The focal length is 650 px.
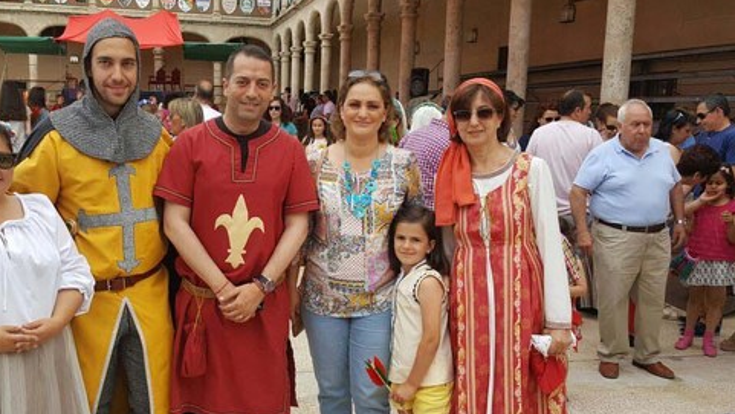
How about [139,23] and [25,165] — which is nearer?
[25,165]

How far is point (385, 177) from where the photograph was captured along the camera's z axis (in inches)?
100

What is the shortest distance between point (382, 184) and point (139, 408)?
1275 mm

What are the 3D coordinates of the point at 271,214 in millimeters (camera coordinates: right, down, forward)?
(-365, 29, 2413)

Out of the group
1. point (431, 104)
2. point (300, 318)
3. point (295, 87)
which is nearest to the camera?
point (300, 318)

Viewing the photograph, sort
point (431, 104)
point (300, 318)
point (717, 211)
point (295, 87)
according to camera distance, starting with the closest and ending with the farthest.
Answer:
point (300, 318)
point (431, 104)
point (717, 211)
point (295, 87)

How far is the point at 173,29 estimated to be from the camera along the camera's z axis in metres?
13.6

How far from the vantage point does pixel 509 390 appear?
2.37m

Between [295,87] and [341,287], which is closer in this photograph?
[341,287]

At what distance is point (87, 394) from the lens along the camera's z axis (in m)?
2.31

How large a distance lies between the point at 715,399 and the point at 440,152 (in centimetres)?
253

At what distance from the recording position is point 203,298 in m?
2.41

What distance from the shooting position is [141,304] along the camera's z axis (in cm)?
235

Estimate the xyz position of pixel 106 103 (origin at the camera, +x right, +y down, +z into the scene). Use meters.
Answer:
(-0.99, -0.39, 2.36)

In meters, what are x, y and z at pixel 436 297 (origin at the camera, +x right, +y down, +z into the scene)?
(0.25, 0.33, 2.39)

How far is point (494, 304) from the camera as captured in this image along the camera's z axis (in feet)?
7.83

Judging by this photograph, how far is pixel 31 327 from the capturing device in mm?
1902

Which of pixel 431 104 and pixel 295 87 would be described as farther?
pixel 295 87

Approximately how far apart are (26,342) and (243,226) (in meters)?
0.84

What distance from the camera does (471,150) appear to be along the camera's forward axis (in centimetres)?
252

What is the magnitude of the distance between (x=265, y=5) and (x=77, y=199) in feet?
103

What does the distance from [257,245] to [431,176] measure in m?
1.24

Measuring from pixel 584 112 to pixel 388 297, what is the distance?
354 centimetres
